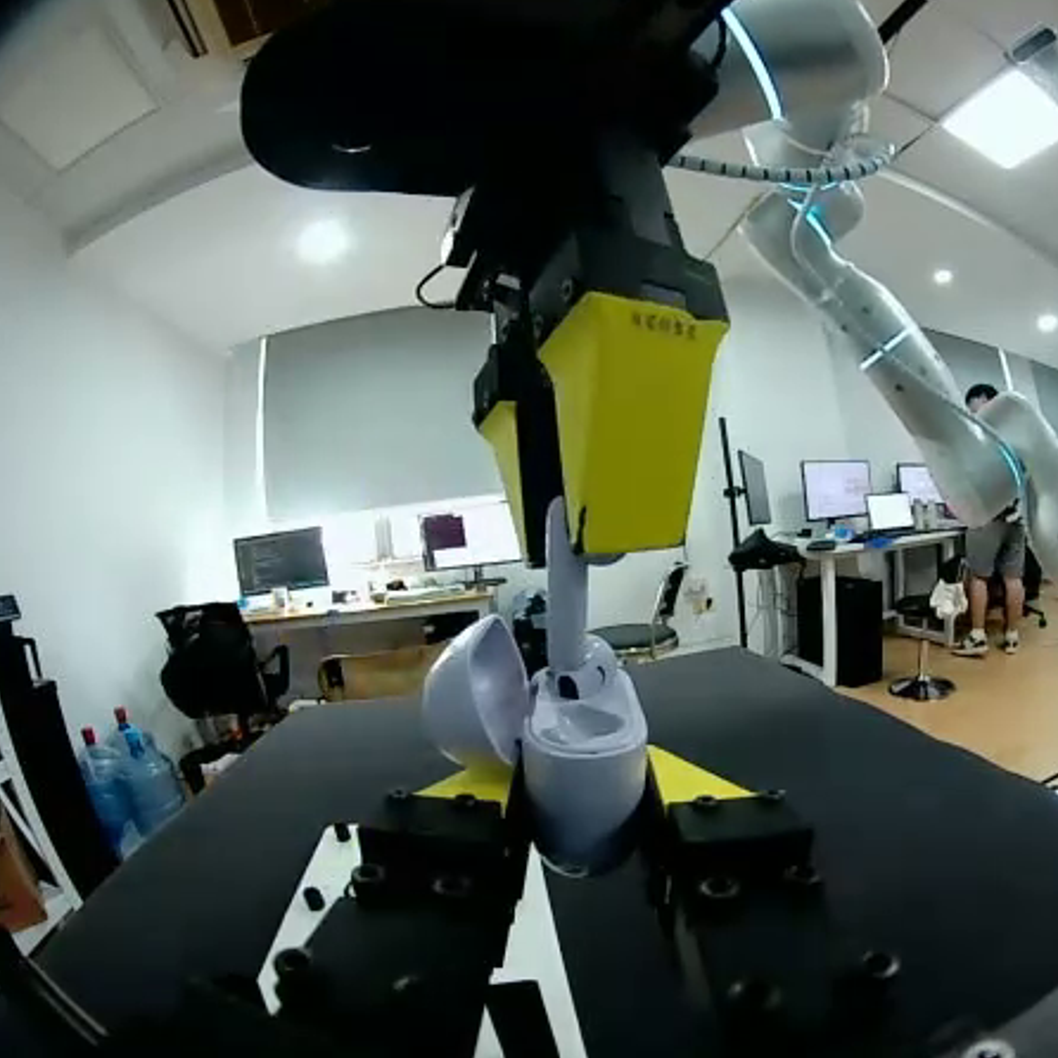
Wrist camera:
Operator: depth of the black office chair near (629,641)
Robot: About 1715 mm
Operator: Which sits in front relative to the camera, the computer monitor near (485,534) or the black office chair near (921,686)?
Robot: The black office chair
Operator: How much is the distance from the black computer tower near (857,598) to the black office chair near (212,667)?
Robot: About 2873 mm
